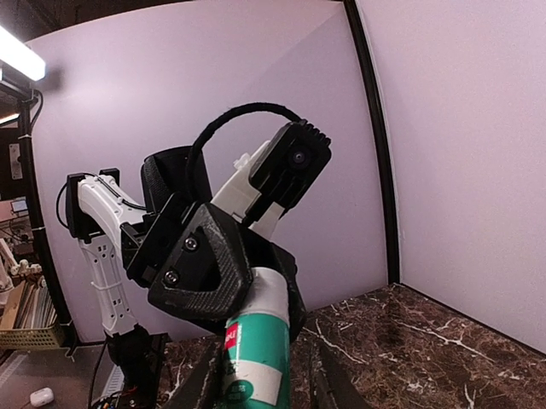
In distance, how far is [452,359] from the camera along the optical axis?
1.415 feet

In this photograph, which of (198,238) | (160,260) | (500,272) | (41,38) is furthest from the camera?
(41,38)

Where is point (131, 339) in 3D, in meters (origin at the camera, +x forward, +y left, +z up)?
(0.484, 0.257, -0.259)

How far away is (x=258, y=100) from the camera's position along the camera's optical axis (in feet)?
2.463

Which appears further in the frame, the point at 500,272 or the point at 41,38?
the point at 41,38

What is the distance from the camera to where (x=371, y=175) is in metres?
0.849

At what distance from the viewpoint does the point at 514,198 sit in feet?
1.410

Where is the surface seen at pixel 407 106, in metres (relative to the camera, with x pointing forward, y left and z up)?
(0.700, -0.386, 0.270)

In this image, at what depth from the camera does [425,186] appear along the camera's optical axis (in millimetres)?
696

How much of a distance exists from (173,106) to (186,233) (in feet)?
2.083

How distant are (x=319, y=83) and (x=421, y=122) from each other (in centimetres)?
30.7

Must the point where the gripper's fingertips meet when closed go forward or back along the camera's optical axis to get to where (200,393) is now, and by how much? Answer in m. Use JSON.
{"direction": "back", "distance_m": 0.030}

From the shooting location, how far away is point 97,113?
65.3 centimetres

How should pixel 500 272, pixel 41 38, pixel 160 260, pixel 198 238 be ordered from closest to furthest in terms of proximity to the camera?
pixel 198 238 < pixel 160 260 < pixel 500 272 < pixel 41 38

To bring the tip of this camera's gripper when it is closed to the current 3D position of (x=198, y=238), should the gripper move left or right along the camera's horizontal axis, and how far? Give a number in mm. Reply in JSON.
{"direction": "left", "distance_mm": 36}

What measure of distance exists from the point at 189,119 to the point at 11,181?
2.008 ft

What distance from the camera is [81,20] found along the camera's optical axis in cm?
222.1

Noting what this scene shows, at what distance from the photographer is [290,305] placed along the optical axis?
114 millimetres

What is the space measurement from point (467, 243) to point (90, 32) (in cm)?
112.1

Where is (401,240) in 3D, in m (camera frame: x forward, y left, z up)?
(0.842, -0.425, -0.110)

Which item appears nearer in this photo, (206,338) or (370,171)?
(206,338)

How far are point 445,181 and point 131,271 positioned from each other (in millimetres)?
700

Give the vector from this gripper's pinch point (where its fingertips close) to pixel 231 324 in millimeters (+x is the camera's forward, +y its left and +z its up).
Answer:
(4, 12, 10)

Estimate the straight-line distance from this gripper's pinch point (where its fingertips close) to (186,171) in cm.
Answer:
17.7

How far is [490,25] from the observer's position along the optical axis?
37.4 cm

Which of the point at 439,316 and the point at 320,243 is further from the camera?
the point at 320,243

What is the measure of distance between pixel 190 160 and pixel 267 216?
0.088 m
